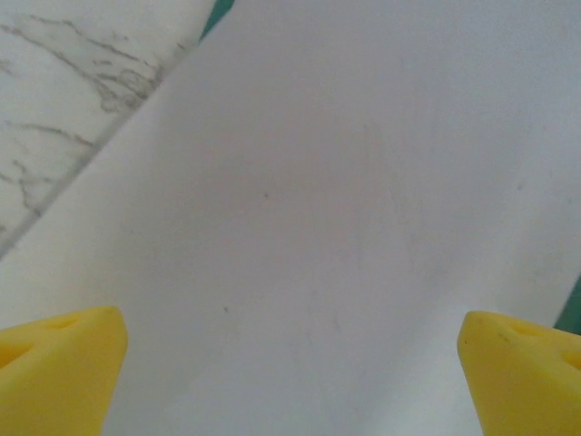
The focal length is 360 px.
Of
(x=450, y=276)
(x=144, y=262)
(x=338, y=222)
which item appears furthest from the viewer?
(x=450, y=276)

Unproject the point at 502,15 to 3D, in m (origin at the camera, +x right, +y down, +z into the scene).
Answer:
(0.090, -0.085, 0.149)

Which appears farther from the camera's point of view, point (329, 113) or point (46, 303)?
point (329, 113)

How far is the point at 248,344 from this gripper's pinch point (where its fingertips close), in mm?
37

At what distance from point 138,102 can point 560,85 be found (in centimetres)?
18.9

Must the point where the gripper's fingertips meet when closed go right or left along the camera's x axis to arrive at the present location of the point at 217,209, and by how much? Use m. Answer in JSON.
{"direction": "left", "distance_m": 0.024}

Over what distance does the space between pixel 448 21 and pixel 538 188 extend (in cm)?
9.4

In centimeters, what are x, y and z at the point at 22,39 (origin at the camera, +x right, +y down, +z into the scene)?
(-6.7, -4.5, 8.9)

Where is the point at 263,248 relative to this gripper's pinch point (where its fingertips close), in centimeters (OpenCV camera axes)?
(-1.0, -1.9, 2.7)

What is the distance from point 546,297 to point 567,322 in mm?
29

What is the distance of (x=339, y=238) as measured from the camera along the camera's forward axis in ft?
0.436

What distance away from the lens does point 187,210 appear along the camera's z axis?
0.362ft

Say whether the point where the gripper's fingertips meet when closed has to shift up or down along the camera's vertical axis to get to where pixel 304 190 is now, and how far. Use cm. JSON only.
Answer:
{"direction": "up", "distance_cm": 3.9}

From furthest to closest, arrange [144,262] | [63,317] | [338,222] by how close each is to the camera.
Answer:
1. [338,222]
2. [144,262]
3. [63,317]

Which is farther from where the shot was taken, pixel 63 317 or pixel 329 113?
pixel 329 113

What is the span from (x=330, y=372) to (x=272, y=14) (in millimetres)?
131

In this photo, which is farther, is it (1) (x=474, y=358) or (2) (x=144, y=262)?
(2) (x=144, y=262)

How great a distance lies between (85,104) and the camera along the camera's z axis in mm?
96

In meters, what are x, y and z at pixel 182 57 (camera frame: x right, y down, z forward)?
(-0.031, -0.047, 0.104)

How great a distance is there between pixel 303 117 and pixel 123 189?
6.2 cm

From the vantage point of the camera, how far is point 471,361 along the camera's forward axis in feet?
0.291

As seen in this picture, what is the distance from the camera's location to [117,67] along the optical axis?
98 mm

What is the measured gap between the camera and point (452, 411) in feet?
0.564

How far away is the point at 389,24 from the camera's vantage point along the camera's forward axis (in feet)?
0.422

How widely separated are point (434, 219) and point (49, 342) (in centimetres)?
13.7

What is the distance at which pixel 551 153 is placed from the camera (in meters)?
0.173

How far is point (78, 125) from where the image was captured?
9.6 centimetres
